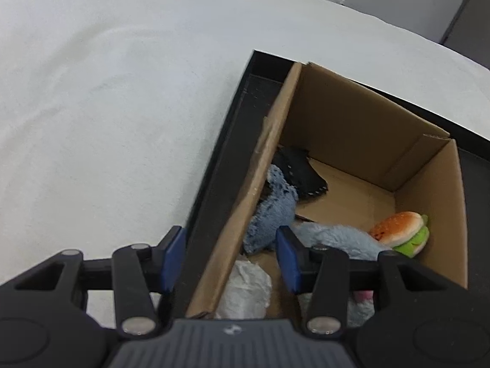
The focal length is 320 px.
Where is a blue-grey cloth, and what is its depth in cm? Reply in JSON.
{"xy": [274, 212], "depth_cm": 20.7}
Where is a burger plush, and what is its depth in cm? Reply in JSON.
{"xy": [404, 231], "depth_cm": 20.7}
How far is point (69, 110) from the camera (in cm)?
30.2
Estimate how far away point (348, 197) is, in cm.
27.9
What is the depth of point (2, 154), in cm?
25.4
